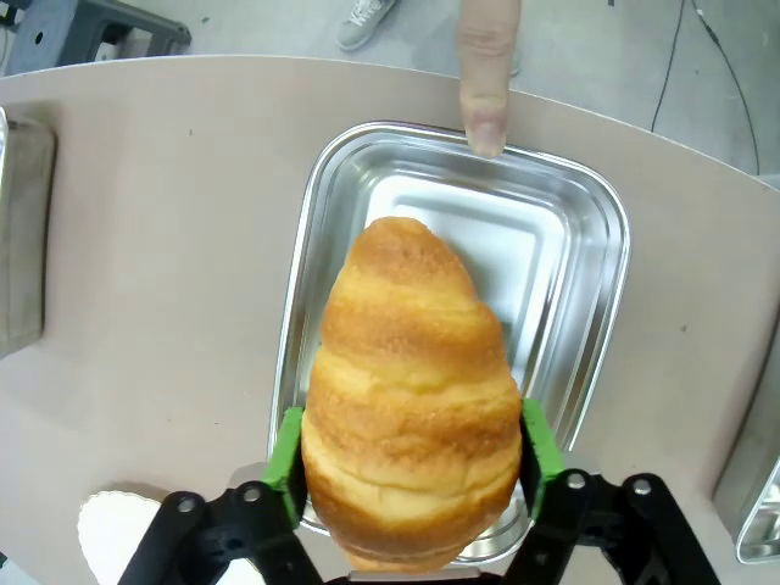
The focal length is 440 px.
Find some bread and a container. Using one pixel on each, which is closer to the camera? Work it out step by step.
Bread: pixel (413, 395), depth ≈ 10.0 cm
Container: pixel (584, 306), depth ≈ 17.8 cm
Compare the depths: 10.0 < 17.8
Closer: bread
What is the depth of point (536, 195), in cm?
19.5
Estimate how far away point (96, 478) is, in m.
0.283
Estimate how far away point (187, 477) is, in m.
0.266
